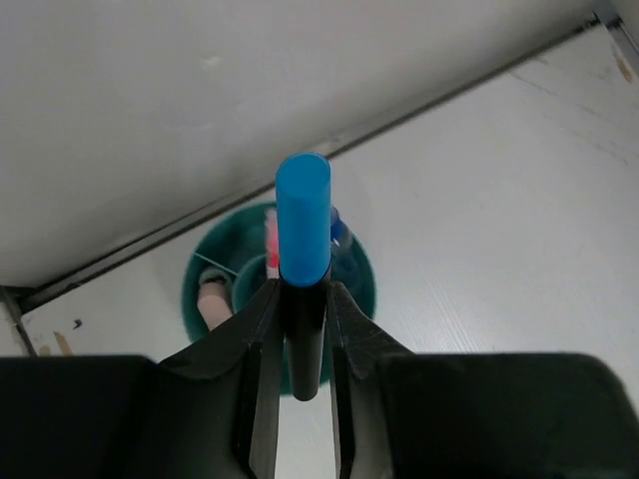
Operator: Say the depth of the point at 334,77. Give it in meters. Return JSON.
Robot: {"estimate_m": 0.330}
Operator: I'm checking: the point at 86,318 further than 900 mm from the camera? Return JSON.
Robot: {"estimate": false}
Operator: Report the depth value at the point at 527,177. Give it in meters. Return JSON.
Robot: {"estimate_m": 0.414}
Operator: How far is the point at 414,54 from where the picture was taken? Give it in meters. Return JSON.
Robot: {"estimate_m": 0.362}
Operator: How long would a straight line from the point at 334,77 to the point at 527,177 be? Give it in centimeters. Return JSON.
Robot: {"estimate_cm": 23.5}
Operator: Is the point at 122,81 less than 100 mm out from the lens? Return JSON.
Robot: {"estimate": false}
